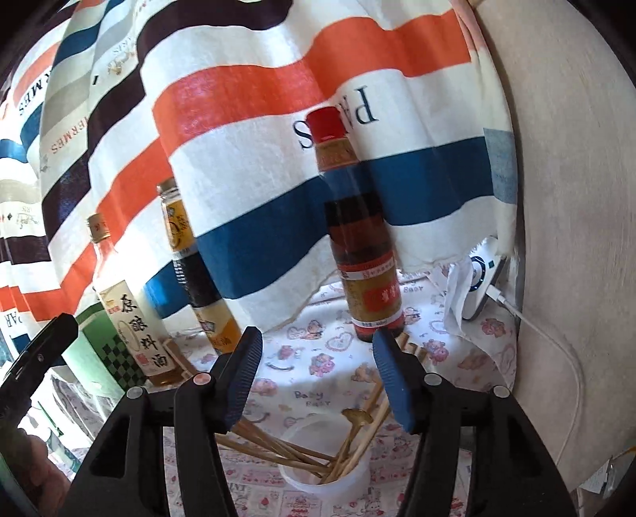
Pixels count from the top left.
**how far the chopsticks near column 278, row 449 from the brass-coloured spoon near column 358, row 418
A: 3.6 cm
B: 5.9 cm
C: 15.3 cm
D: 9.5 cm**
D

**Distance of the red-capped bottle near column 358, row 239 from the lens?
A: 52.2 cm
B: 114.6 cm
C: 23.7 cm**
C

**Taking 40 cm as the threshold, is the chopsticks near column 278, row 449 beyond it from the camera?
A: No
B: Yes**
A

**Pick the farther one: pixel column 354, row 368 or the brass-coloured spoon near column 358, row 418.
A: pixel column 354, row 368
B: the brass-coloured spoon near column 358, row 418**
A

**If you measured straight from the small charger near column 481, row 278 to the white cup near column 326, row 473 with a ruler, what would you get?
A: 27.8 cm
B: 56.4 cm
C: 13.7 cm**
A

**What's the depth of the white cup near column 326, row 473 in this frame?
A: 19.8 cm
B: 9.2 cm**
A

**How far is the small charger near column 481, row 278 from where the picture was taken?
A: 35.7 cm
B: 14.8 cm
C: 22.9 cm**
C

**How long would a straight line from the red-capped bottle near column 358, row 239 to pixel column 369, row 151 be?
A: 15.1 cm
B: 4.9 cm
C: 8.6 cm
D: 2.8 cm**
C

